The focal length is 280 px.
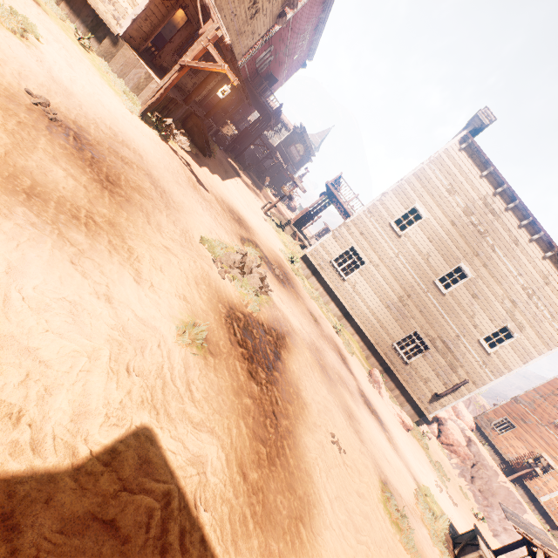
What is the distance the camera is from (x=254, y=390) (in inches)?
177

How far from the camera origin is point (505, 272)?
14680mm

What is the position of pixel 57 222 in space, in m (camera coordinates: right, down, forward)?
(-2.58, -0.66, 3.26)

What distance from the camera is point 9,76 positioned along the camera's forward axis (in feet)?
14.3

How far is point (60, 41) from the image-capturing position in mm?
7230

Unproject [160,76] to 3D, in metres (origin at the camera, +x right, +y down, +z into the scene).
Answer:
(-4.74, -8.13, 11.20)

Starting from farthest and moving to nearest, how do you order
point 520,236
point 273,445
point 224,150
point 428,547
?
point 224,150
point 520,236
point 428,547
point 273,445

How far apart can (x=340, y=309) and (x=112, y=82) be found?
14.3 metres

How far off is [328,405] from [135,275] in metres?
5.22

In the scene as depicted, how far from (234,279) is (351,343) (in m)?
11.0

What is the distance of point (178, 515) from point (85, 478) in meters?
0.84

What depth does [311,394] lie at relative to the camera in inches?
247

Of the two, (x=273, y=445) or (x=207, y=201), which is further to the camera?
(x=207, y=201)

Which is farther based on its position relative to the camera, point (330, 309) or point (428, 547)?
point (330, 309)

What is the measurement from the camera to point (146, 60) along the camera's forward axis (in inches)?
416

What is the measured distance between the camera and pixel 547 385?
25.3m

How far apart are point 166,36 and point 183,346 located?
2132 centimetres

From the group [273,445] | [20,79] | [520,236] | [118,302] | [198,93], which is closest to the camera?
[118,302]

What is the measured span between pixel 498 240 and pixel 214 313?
16088 millimetres

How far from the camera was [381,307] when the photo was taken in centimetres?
1608

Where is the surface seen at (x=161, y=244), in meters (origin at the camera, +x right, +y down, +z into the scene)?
(-2.10, -0.62, 5.00)

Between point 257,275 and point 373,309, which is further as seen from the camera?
point 373,309

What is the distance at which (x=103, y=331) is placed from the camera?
2840mm
